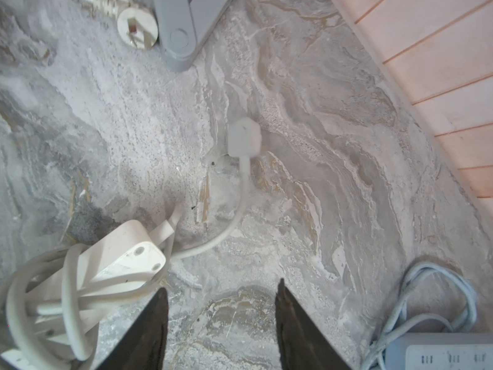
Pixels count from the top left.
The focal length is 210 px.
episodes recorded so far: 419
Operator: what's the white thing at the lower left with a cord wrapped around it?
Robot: a power strip
Operator: How far are the fingers' ends from the blue-grey strip at (460, 352) in cm? Tell me briefly.
Robot: Estimated at 35.6 cm.
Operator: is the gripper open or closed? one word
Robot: open
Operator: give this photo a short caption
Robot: cords on a grey marbled surface
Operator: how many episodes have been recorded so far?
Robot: 419 episodes
